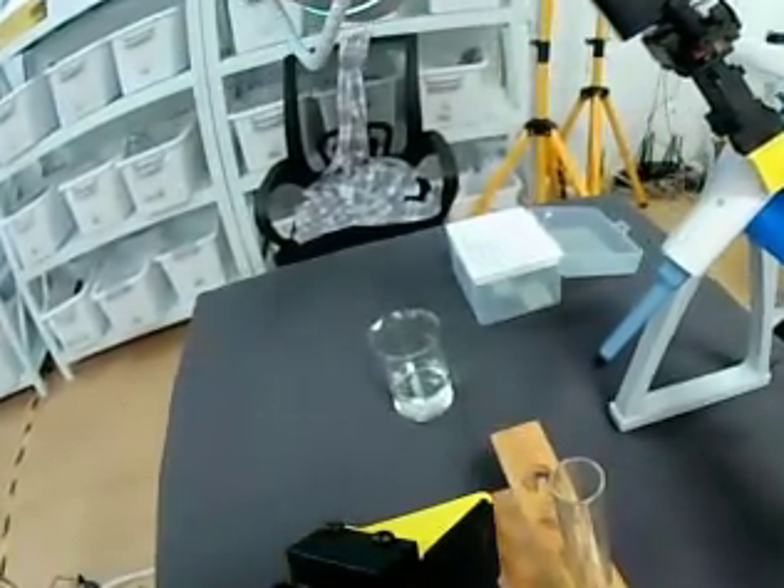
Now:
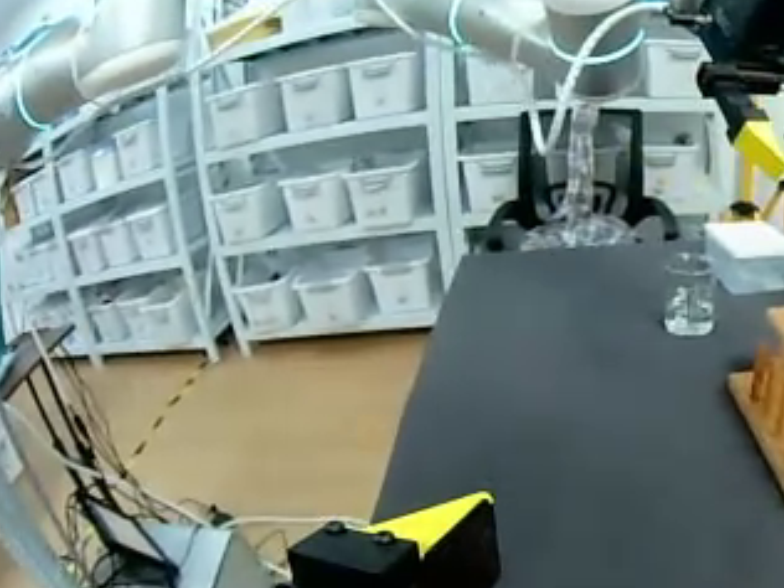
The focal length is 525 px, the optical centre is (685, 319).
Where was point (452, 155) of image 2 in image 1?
[222, 115]
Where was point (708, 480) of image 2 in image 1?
out of view
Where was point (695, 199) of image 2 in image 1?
[488, 121]
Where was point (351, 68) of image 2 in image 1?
[113, 40]
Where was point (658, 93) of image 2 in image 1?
[440, 7]
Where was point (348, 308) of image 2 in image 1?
[148, 305]
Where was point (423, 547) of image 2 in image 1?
on the gripper
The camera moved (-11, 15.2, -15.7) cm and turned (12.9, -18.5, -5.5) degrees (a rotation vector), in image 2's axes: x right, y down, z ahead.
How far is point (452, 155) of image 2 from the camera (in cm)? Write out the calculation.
Match in image 1: (222, 115)
Lens distortion: too large to triangulate
Depth by eye ≈ 175.7 cm
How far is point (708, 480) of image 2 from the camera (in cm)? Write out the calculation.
Match in image 1: out of view, so can't triangulate
Depth by eye ≈ 40.0 cm
